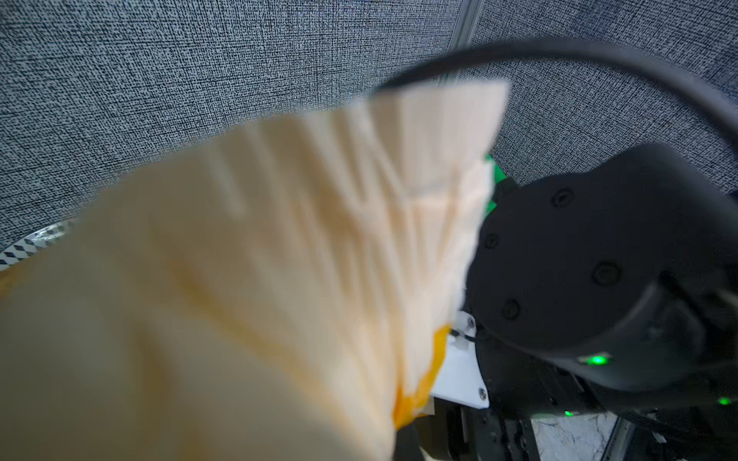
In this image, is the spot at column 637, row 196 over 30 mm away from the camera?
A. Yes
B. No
A

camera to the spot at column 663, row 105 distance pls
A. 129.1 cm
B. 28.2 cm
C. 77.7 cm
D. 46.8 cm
D

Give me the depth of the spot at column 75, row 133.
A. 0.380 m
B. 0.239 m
A

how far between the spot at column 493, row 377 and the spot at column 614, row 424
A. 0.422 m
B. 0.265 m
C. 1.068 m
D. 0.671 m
A

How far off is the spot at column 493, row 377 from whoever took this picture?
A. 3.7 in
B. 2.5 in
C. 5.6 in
C

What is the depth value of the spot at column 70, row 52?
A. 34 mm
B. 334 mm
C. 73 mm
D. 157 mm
B

